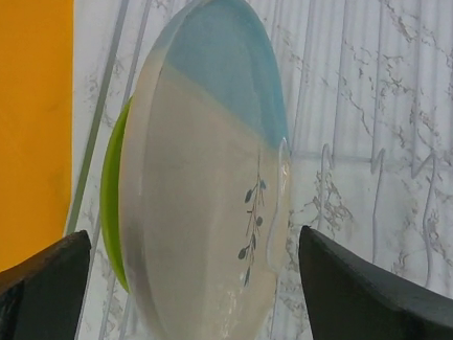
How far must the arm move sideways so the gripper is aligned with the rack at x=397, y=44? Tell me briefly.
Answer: Probably 0.179 metres to the right.
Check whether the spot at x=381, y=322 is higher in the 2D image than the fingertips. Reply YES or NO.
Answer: NO.
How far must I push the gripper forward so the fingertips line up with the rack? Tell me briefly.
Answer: Estimated 0.248 metres.
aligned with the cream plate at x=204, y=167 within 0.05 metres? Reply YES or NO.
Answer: YES
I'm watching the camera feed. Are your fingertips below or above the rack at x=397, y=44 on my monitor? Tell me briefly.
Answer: In the image, the fingertips are below the rack at x=397, y=44.
